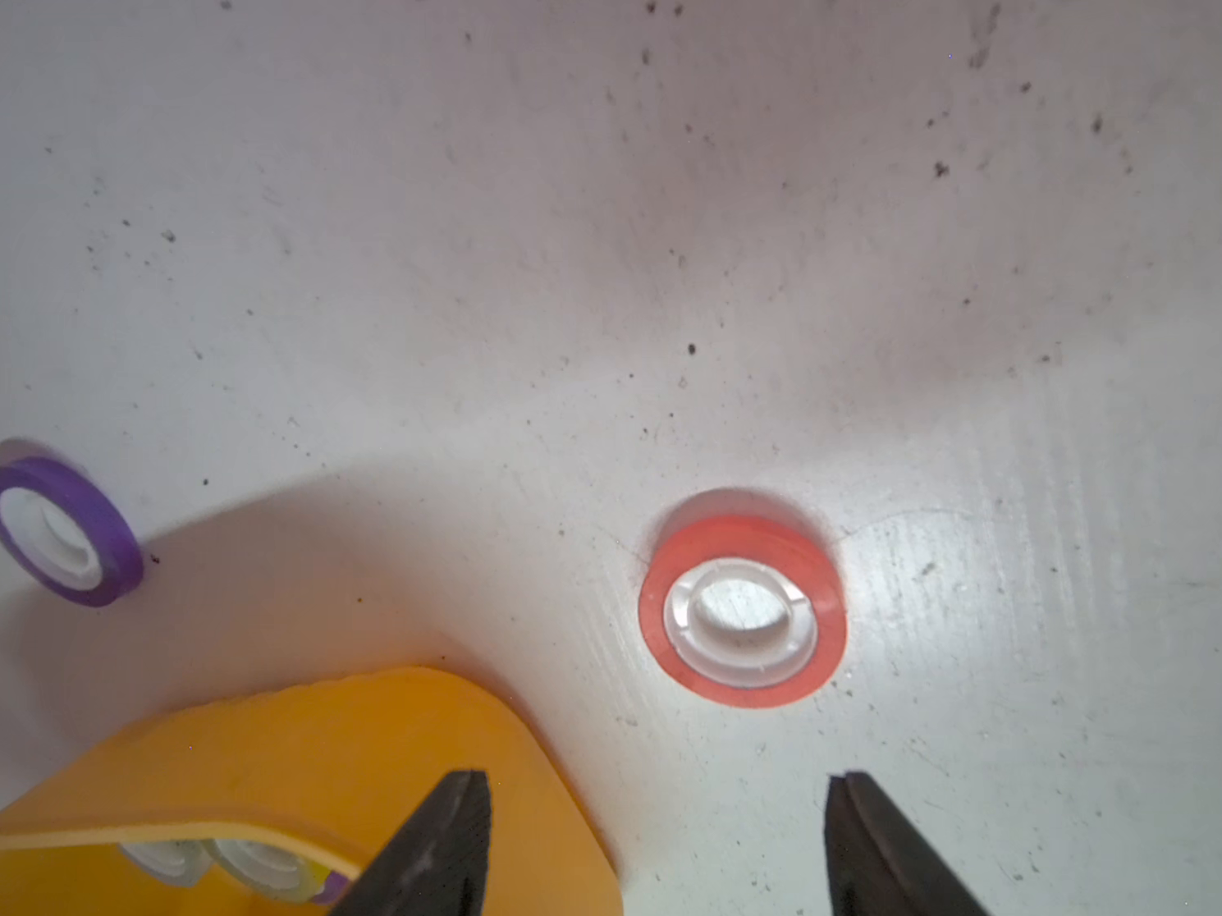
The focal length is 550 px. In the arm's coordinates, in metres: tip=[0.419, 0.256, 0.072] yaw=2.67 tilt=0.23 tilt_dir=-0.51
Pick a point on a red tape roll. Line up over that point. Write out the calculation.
Red tape roll: at (742, 614)
Going straight down, the gripper lands at: (727, 595)
Offset right in the image ~ 0.004 m
Offset up in the image ~ -0.005 m
Image right, in the arm's axes = (cos(yaw), sin(yaw)) = (cos(2.67), sin(2.67)) = (-0.891, 0.454)
Image up, in the arm's axes = (-sin(yaw), cos(yaw)) = (-0.454, -0.891)
Move = offset right * image right + offset up * image up = 0.004 * (-0.891, 0.454) + (-0.005) * (-0.454, -0.891) = (-0.001, 0.006) m
Goal = tip + move = (0.419, 0.256) + (-0.001, 0.006) = (0.418, 0.262) m
Length of the move = sqrt((-0.001)**2 + 0.006**2) = 0.006 m
Lined up to begin with (within 0.02 m)? 0.006 < 0.02, so yes
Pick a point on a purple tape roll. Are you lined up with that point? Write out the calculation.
Purple tape roll: at (61, 528)
Going straight down, the gripper lands at: (727, 595)
Offset right in the image ~ -0.242 m
Offset up in the image ~ -0.011 m, ignoring height (the point only appears above the landing spot because of the viewpoint)
Image right, in the arm's axes = (cos(yaw), sin(yaw)) = (cos(2.67), sin(2.67)) = (-0.891, 0.454)
Image up, in the arm's axes = (-sin(yaw), cos(yaw)) = (-0.454, -0.891)
Move = offset right * image right + offset up * image up = -0.242 * (-0.891, 0.454) + (-0.011) * (-0.454, -0.891) = (0.221, -0.100) m
Goal = tip + move = (0.419, 0.256) + (0.221, -0.100) = (0.640, 0.156) m
Length of the move = sqrt(0.221**2 + (-0.100)**2) = 0.243 m
Lined up (within 0.02 m)? 0.243 >= 0.02, so no
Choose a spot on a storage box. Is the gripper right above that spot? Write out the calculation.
Storage box: at (315, 749)
Going straight down, the gripper lands at: (727, 595)
Offset right in the image ~ -0.108 m
Offset up in the image ~ -0.039 m
Image right, in the arm's axes = (cos(yaw), sin(yaw)) = (cos(2.67), sin(2.67)) = (-0.891, 0.454)
Image up, in the arm's axes = (-sin(yaw), cos(yaw)) = (-0.454, -0.891)
Move = offset right * image right + offset up * image up = -0.108 * (-0.891, 0.454) + (-0.039) * (-0.454, -0.891) = (0.114, -0.014) m
Goal = tip + move = (0.419, 0.256) + (0.114, -0.014) = (0.533, 0.242) m
Length of the move = sqrt(0.114**2 + (-0.014)**2) = 0.115 m
Lined up (within 0.02 m)? 0.115 >= 0.02, so no
